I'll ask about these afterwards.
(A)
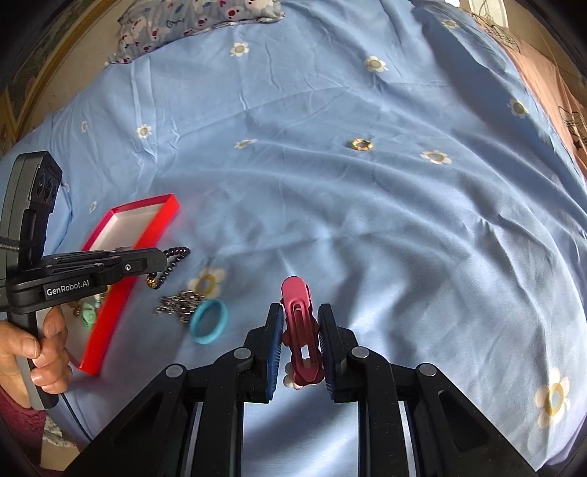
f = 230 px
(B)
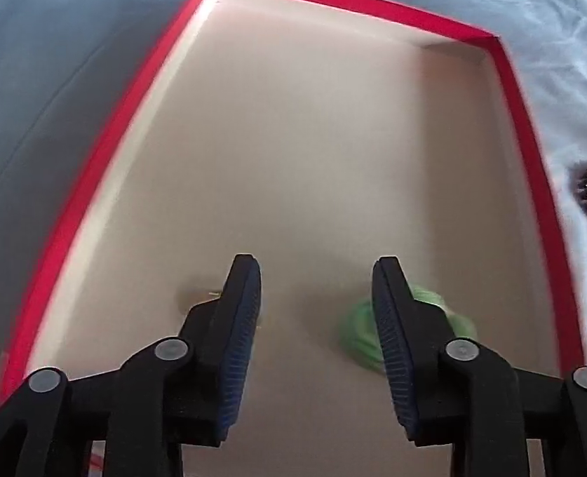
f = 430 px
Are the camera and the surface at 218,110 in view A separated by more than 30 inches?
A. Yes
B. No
B. No
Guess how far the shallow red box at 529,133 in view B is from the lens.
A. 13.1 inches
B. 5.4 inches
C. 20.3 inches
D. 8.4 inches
D. 8.4 inches
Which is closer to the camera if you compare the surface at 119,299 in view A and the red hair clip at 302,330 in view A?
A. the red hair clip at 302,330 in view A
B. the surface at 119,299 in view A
A. the red hair clip at 302,330 in view A
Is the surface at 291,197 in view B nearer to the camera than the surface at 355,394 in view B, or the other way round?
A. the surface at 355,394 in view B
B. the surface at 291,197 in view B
A. the surface at 355,394 in view B
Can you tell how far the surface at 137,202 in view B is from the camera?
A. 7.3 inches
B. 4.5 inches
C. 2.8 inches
A. 7.3 inches
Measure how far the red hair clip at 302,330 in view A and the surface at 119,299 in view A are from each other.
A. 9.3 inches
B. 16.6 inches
A. 9.3 inches
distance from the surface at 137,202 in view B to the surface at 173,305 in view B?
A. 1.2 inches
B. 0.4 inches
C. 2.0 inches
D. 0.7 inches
C. 2.0 inches
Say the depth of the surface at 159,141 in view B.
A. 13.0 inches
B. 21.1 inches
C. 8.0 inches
C. 8.0 inches
